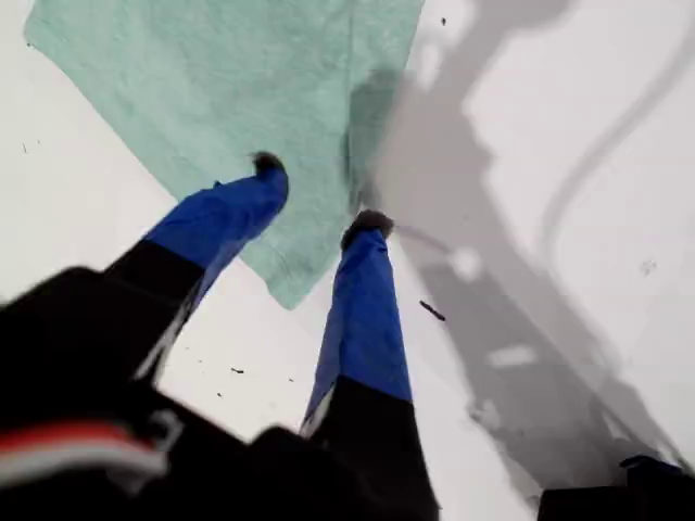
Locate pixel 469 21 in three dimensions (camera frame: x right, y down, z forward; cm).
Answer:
(5.3, -10.3, 22.9)

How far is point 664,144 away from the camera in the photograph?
20.9 cm

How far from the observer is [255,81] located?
28.5 cm

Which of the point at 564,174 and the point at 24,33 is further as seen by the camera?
the point at 24,33

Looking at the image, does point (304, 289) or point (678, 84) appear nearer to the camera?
point (678, 84)

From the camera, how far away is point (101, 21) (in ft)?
1.086

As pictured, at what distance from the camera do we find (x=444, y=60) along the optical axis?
9.40 inches

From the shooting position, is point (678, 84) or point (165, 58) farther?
point (165, 58)

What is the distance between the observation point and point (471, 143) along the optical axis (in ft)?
0.799

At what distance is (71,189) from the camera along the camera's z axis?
39.4cm

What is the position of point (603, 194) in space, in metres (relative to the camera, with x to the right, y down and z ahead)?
(0.108, -0.028, 0.224)

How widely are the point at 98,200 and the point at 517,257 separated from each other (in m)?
0.293

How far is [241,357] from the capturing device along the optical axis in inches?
14.12

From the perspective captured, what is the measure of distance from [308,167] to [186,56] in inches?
3.91

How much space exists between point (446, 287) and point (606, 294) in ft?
0.236

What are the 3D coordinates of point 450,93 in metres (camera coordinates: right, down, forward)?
(0.048, -0.076, 0.242)

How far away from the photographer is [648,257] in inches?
8.75

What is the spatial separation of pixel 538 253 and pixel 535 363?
55 mm

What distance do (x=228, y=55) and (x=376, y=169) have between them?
0.339 feet

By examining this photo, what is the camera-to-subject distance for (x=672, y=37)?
0.198 metres

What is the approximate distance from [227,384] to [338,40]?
0.239 meters
